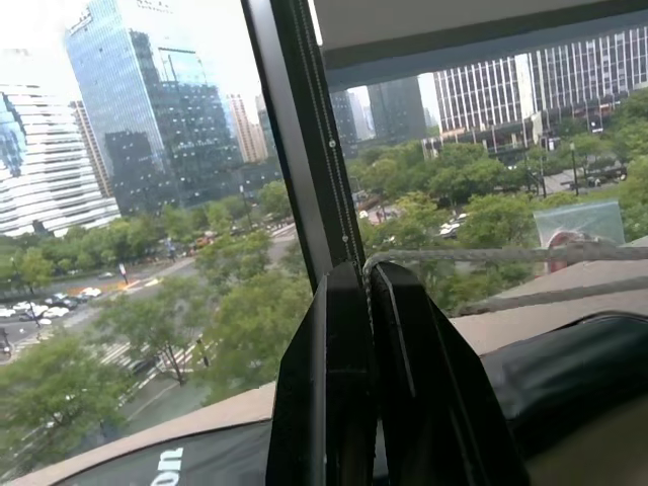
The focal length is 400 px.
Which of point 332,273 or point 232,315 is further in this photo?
point 232,315

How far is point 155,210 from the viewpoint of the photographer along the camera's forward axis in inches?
33.51

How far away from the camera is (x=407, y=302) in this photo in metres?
0.07

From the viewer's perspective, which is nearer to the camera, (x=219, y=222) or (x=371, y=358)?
(x=371, y=358)

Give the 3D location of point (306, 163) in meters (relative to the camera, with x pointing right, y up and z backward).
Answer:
(-0.034, 0.163, -0.801)

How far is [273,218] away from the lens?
90.9 cm

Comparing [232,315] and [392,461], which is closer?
[392,461]

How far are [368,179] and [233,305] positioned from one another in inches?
16.60

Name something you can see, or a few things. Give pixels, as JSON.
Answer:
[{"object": "thin white cord", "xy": [477, 256]}]

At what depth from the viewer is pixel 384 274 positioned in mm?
86

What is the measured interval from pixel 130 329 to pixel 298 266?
0.40 m

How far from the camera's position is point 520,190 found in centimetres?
100.2

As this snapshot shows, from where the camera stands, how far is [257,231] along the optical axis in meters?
0.91

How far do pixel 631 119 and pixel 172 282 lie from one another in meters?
1.21

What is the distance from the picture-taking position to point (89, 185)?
81.3 cm

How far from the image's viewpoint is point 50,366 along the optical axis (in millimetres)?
857

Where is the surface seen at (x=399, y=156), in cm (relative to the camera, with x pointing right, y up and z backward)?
(17.2, 20.1, -90.7)

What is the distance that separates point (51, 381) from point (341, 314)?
1028 millimetres
